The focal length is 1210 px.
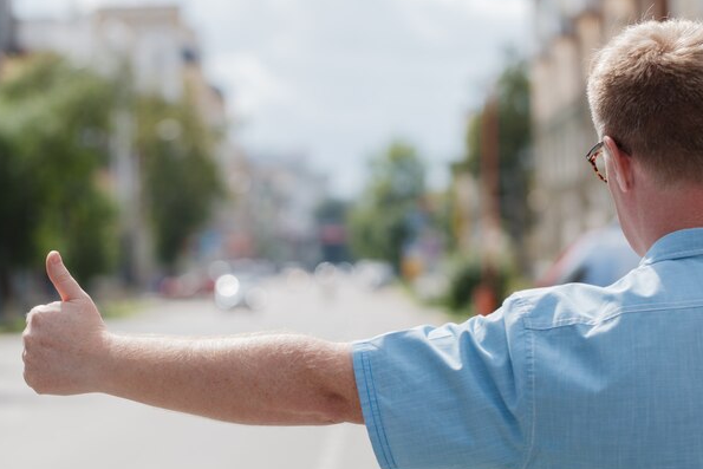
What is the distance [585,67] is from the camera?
2.40 metres

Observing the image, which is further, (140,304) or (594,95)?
(140,304)

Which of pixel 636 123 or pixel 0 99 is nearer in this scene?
pixel 636 123

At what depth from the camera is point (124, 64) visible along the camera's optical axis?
5409cm

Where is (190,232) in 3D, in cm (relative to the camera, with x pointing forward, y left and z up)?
(7595, 1006, 15)

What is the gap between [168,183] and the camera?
7176 cm

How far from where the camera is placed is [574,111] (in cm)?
4346

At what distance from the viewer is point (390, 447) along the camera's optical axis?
188cm

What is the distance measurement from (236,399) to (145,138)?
228 ft

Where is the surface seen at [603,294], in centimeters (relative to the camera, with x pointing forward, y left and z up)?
(188, -39, -9)

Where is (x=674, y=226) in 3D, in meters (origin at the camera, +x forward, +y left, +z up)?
(2.01, -0.53, 0.01)

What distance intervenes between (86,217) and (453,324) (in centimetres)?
4664

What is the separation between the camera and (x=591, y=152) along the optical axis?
226cm

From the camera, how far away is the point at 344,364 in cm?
195

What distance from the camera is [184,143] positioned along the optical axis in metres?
71.5

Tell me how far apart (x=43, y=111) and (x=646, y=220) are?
138 feet

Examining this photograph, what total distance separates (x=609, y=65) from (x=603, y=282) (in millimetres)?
3660

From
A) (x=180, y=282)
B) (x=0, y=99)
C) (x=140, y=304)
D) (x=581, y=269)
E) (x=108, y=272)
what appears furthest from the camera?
(x=180, y=282)

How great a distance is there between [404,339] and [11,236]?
4092 centimetres

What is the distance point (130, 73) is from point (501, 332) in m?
54.2

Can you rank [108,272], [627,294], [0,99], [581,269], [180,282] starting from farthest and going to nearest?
[180,282] → [108,272] → [0,99] → [581,269] → [627,294]

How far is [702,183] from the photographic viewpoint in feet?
6.47

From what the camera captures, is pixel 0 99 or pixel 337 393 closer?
pixel 337 393
